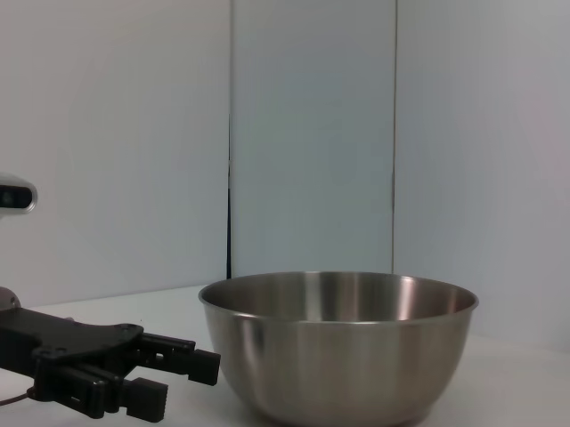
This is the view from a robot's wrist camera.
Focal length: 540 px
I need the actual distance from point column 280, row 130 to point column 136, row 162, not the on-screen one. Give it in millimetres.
about 249 millimeters

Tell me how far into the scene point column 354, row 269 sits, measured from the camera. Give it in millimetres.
about 811 millimeters

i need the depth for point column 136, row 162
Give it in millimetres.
about 905 millimeters

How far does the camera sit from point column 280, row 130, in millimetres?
about 933 millimeters

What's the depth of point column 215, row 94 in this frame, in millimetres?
about 1004 millimeters

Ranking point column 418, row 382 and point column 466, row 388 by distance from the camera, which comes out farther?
point column 466, row 388

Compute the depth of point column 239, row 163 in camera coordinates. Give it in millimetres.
about 1019 millimeters

